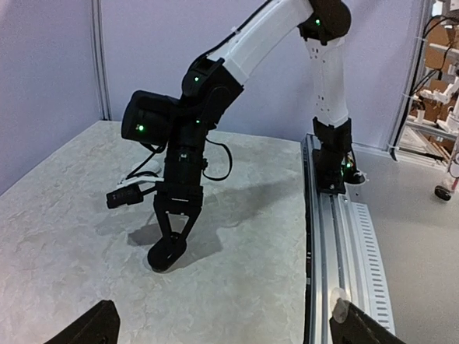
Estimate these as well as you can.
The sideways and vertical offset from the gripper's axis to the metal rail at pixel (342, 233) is 22.0 centimetres right and 18.9 centimetres down.
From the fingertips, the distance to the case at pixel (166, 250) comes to 29.3 centimetres.
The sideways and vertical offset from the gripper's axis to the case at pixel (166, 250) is 8.3 centimetres left and 15.7 centimetres down.
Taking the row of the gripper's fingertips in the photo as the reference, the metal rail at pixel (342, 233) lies above it.
